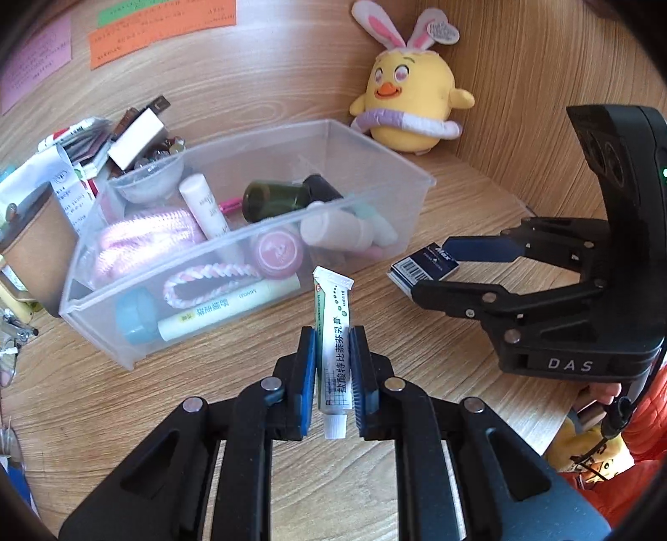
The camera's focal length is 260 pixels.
Depth reading at the spot at pixel (539, 181)?
26.7 cm
Depth reading at the spot at pixel (501, 400)?
13.5 cm
Depth reading at the spot at pixel (448, 96)?
27.5 cm
Depth reading at the spot at pixel (457, 215)?
26.9 cm
